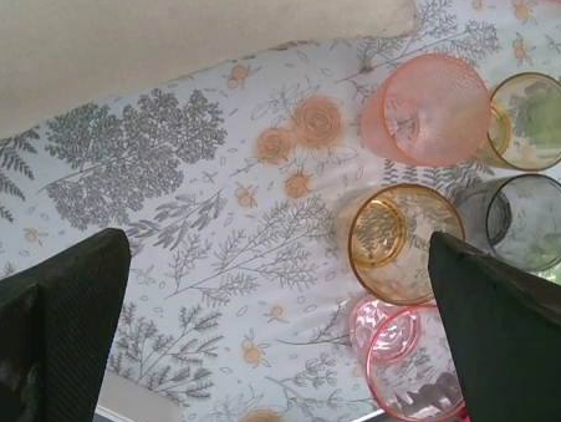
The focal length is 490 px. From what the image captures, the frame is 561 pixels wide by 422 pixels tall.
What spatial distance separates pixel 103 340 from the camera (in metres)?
0.129

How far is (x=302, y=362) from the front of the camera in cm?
42.6

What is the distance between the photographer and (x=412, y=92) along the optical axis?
0.392 metres

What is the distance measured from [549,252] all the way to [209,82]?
0.985ft

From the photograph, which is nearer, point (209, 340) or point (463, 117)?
point (463, 117)

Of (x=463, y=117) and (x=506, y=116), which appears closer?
(x=463, y=117)

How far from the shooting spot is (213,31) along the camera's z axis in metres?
0.298

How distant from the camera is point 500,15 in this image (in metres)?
0.428

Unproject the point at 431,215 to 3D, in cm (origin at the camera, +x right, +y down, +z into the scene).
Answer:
(11.6, 0.3, 37.7)

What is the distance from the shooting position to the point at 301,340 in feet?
1.392

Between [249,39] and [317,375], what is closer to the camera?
[249,39]

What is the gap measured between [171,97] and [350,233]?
0.188m

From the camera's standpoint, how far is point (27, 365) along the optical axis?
0.090 m

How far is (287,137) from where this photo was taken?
0.412m

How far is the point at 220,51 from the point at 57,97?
106mm

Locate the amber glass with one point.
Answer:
(404, 243)

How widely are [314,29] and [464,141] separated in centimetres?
13.3

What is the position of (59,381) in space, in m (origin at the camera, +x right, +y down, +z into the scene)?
(-0.046, 0.035, 0.103)
